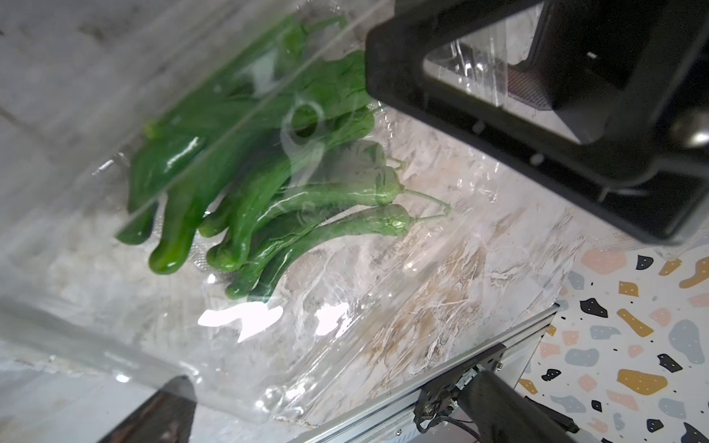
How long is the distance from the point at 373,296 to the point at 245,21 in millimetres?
198

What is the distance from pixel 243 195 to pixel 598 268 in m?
0.678

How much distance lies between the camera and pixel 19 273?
105 mm

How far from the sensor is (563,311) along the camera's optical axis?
23.75 inches

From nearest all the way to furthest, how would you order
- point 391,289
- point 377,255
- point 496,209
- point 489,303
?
point 377,255 < point 391,289 < point 496,209 < point 489,303

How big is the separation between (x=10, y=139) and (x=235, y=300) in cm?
11.5

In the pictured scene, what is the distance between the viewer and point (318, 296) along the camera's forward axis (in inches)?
8.13

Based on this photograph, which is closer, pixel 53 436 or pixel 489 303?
pixel 53 436

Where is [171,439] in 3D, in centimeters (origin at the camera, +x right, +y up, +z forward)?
(-5.2, -5.8, 7.6)

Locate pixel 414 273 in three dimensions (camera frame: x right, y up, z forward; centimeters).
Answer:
(5.4, -4.6, 26.6)

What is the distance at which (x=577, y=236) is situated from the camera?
1.634ft

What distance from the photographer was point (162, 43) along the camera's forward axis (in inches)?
4.16

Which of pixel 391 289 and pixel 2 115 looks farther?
pixel 391 289

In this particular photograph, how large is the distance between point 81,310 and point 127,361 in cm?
3.8

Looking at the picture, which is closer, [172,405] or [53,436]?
[172,405]

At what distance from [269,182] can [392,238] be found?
0.129 meters

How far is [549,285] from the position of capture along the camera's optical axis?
1.697 feet

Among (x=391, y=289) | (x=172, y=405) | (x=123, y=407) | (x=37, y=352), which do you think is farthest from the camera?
(x=391, y=289)

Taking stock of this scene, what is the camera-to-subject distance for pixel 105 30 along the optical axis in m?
0.096

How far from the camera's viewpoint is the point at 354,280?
0.728 feet

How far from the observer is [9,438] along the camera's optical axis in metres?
0.124

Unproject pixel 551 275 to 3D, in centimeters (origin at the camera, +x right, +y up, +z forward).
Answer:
(33.1, -8.5, 49.9)

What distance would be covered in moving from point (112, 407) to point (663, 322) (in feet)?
2.424
